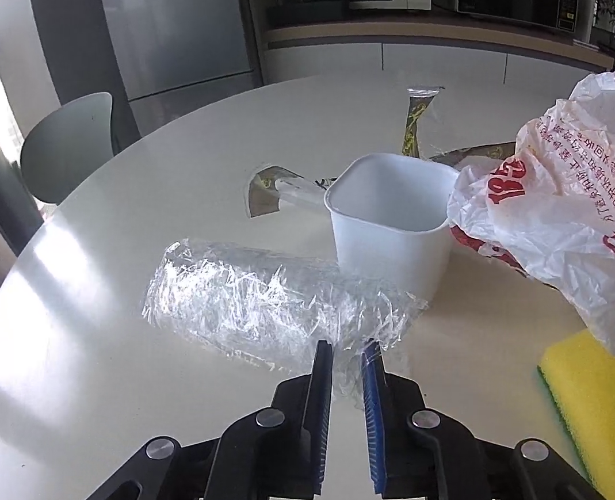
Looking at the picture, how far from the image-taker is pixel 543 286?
0.176 m

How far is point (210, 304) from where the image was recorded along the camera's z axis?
14.2 cm

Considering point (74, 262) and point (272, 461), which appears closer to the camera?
point (272, 461)

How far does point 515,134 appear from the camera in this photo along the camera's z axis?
0.313m

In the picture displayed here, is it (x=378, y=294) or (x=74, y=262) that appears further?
(x=74, y=262)

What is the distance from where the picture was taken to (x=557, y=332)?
0.152m

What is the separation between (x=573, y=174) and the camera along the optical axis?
0.077 metres

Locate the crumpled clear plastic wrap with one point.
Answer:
[271, 303]

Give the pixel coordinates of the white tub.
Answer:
(389, 226)

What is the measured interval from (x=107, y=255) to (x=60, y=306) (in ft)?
0.199

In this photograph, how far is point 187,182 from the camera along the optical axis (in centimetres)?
32.6

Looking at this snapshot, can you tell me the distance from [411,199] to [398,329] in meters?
0.093

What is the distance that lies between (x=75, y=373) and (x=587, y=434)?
28.0cm

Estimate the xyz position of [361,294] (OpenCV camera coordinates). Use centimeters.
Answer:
(2.0, 1.6, 12.7)

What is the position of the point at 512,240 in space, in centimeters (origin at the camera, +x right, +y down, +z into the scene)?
(5.7, -0.3, 8.7)

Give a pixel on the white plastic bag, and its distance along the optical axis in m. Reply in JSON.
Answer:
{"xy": [605, 226], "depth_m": 0.067}

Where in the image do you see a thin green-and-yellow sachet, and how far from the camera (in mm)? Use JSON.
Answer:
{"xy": [416, 123], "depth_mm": 220}

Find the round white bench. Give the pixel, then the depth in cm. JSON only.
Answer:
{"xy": [111, 346], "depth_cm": 19.5}

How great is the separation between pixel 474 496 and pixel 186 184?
33.0cm

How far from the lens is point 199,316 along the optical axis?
0.141m

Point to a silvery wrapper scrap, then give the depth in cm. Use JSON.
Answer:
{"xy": [271, 189], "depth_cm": 20.8}

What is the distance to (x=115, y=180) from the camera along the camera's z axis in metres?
0.369

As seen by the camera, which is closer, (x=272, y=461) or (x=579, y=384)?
(x=272, y=461)
